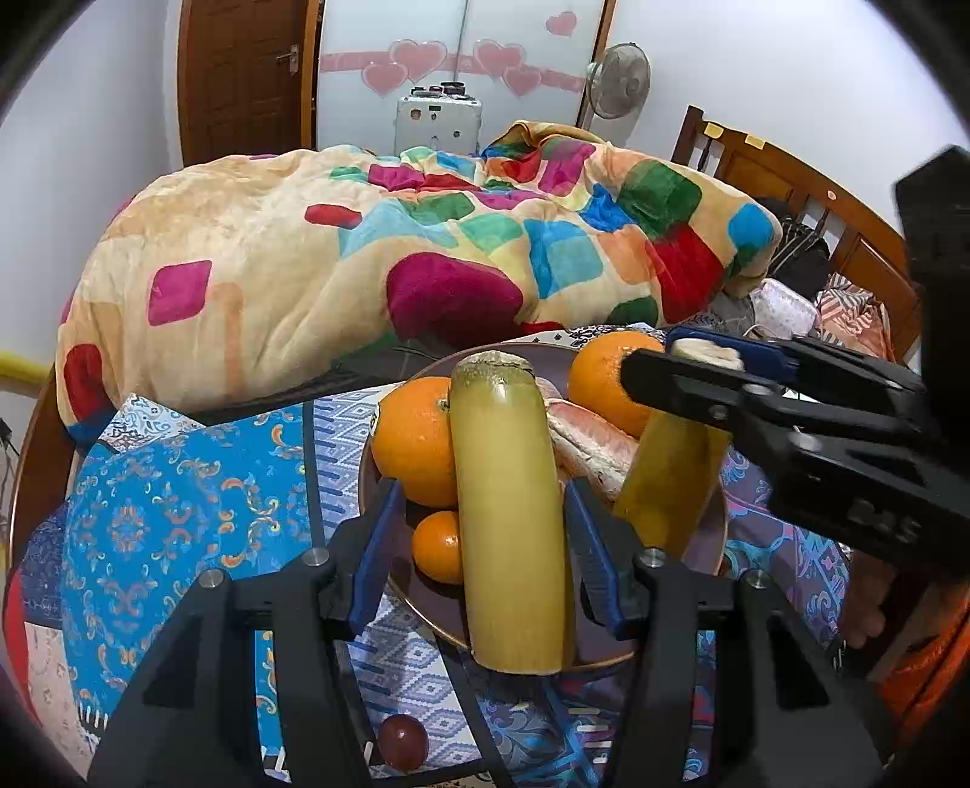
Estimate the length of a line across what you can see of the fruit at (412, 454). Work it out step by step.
True size ≈ 5.3 cm
Opposite edges: (408, 381), (416, 502)
Size in the image = √((416 - 408)² + (502 - 381)²) = 121 px
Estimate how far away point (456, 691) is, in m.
0.117
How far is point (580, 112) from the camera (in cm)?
158.1
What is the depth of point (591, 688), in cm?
12.0
